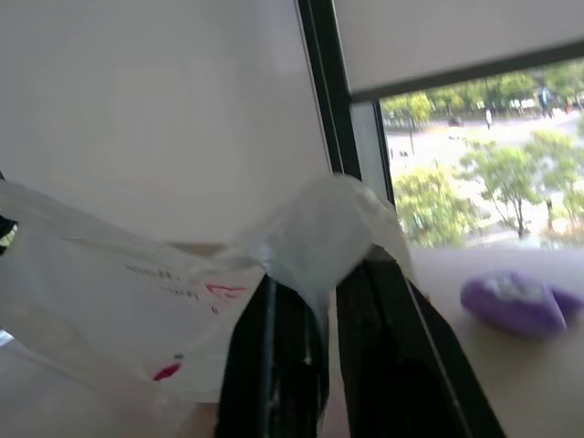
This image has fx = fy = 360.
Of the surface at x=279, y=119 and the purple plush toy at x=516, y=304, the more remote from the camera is the surface at x=279, y=119.
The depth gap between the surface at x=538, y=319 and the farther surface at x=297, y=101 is 19.1 inches.
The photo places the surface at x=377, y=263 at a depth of 2.9 inches.
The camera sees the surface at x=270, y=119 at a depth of 32.3 inches.
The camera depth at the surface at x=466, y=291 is 14.5 inches.
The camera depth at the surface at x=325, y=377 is 2.5 inches.
